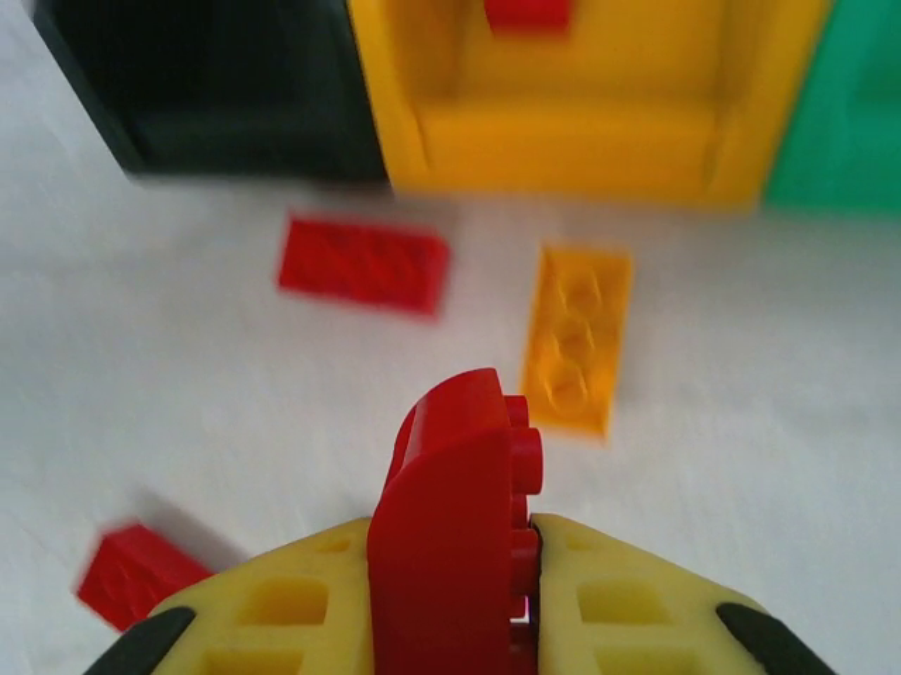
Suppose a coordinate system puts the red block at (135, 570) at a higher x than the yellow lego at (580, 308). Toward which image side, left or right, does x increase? left
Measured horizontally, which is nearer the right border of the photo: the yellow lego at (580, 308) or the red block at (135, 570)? the yellow lego
